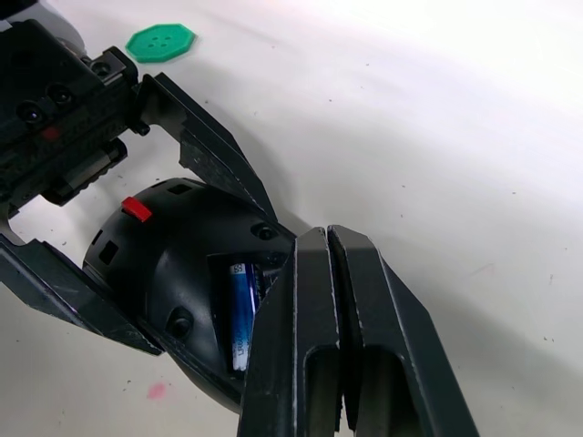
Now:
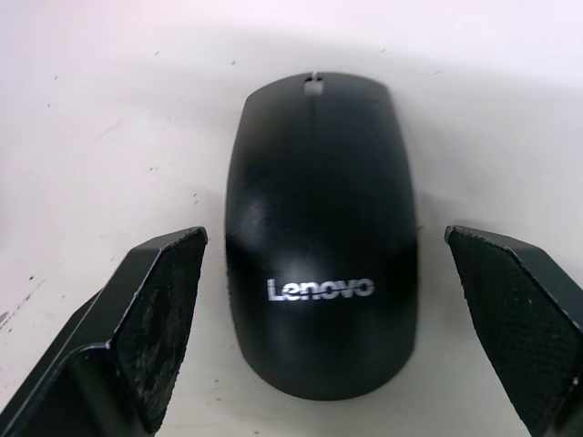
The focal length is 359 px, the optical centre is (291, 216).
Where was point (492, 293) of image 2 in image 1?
on the gripper
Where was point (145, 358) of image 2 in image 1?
on the gripper
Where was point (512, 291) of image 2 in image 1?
on the gripper
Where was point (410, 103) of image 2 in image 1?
out of view
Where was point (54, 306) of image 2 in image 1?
out of view
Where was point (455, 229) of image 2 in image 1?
on the gripper
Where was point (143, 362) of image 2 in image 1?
on the gripper
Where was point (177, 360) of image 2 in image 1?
on the gripper
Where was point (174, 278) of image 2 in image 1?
on the gripper
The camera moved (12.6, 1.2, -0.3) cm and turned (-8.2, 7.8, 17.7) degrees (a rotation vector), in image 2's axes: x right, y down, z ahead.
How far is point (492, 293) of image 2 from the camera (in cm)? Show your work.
Same point in image 1: it moves with the camera, so can't triangulate
Depth ≈ 7.9 cm
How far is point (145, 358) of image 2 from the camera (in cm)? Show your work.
Same point in image 1: it moves with the camera, so can't triangulate
Depth ≈ 6.2 cm
